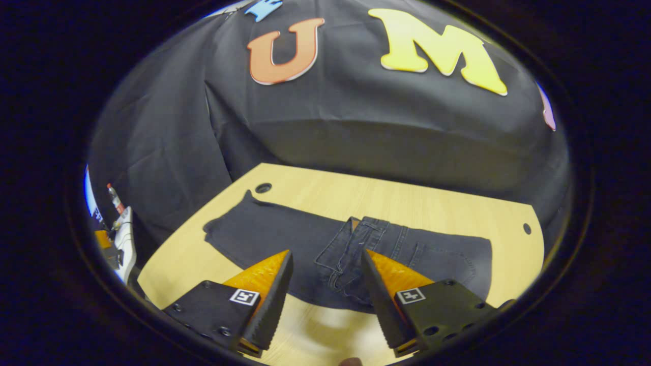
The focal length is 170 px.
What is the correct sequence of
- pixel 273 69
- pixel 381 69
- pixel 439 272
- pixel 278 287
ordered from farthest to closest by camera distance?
pixel 273 69, pixel 381 69, pixel 439 272, pixel 278 287

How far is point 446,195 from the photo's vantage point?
0.375m

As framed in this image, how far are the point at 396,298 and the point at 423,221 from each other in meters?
0.299

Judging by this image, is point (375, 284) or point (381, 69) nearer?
point (375, 284)

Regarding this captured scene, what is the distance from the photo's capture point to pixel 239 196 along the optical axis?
423mm

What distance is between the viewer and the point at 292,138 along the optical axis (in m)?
0.472

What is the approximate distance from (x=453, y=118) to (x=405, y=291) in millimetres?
411

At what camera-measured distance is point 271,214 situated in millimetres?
338

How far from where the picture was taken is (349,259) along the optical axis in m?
0.233

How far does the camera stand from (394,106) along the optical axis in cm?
31.8

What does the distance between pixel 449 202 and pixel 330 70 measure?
1.651ft

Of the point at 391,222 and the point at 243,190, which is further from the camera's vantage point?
the point at 243,190

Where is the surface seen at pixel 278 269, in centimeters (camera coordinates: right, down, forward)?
(-3.7, 7.4, 11.0)

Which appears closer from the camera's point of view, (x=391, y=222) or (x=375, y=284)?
(x=375, y=284)

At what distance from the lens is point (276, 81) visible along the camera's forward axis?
1.205 feet

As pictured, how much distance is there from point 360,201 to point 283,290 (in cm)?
31.0

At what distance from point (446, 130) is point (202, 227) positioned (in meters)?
0.664

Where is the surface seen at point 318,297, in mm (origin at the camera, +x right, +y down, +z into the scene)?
(-12, 178, 183)

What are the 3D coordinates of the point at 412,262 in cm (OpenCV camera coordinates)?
(13.9, 13.7, 21.1)

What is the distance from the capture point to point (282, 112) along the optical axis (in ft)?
1.398

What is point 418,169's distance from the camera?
0.396 metres

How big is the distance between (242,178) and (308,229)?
364 millimetres

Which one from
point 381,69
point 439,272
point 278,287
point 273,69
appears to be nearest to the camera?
point 278,287
